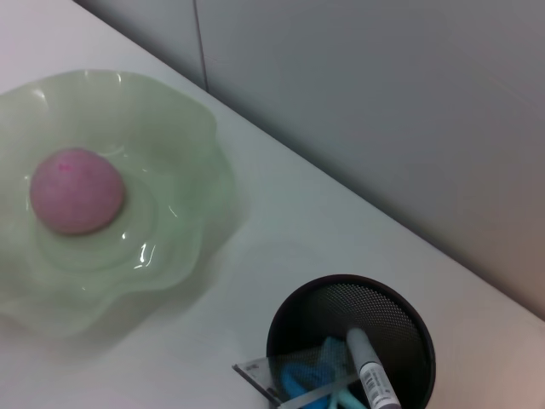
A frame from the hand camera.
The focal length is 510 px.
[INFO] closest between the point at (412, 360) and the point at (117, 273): the point at (412, 360)
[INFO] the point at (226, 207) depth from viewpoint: 17 inches
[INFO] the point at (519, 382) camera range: 14 inches
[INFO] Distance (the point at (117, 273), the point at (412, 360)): 9 inches
